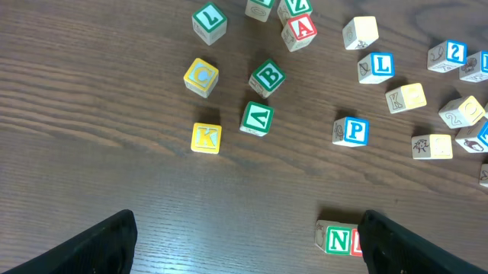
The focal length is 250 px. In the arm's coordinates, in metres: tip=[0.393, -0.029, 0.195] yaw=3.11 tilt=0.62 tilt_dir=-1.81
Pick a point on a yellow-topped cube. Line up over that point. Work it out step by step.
Yellow-topped cube: at (207, 132)
Going straight down, the gripper lands at: (219, 190)
Gap right in the image ≈ -0.015 m
Gap up in the image ≈ 0.063 m
Image right, in the arm's axes = (cos(yaw), sin(yaw)) = (cos(3.11), sin(3.11)) = (-1.000, 0.032)
Image up, in the arm's axes = (-sin(yaw), cos(yaw)) = (-0.032, -1.000)
Move = gap right * image right + gap up * image up = -0.015 * (-1.000, 0.032) + 0.063 * (-0.032, -1.000) = (0.013, -0.063) m
Target = tip + move = (0.393, -0.029) + (0.013, -0.063) = (0.406, -0.092) m
Length of the move = sqrt(0.013^2 + (-0.063)^2) = 0.064 m
Lined up already (within 0.02 m)? 0.064 >= 0.02, so no
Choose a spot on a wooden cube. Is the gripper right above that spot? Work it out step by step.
Wooden cube: at (360, 30)
Going straight down, the gripper lands at: (219, 190)
Gap right in the image ≈ 0.168 m
Gap up in the image ≈ 0.198 m
Image right, in the arm's axes = (cos(yaw), sin(yaw)) = (cos(3.11), sin(3.11)) = (-1.000, 0.032)
Image up, in the arm's axes = (-sin(yaw), cos(yaw)) = (-0.032, -1.000)
Move = gap right * image right + gap up * image up = 0.168 * (-1.000, 0.032) + 0.198 * (-0.032, -1.000) = (-0.174, -0.193) m
Target = tip + move = (0.393, -0.029) + (-0.174, -0.193) = (0.219, -0.222) m
Length of the move = sqrt((-0.174)^2 + (-0.193)^2) = 0.260 m
Lined up (within 0.02 m)? 0.260 >= 0.02, so no
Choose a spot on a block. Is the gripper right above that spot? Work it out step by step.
Block: at (446, 55)
Going straight down, the gripper lands at: (219, 190)
Gap right in the image ≈ 0.290 m
Gap up in the image ≈ 0.175 m
Image right, in the arm's axes = (cos(yaw), sin(yaw)) = (cos(3.11), sin(3.11)) = (-1.000, 0.032)
Image up, in the arm's axes = (-sin(yaw), cos(yaw)) = (-0.032, -1.000)
Move = gap right * image right + gap up * image up = 0.290 * (-1.000, 0.032) + 0.175 * (-0.032, -1.000) = (-0.296, -0.166) m
Target = tip + move = (0.393, -0.029) + (-0.296, -0.166) = (0.097, -0.195) m
Length of the move = sqrt((-0.296)^2 + (-0.166)^2) = 0.339 m
Lined up (within 0.02 m)? 0.339 >= 0.02, so no
